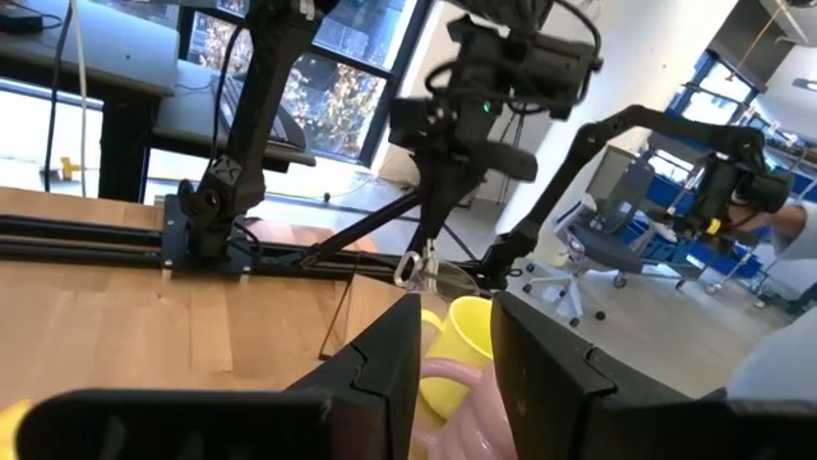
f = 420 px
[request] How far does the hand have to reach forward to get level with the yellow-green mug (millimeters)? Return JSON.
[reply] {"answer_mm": 185}
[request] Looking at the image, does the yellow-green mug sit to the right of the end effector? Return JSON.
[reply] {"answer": true}
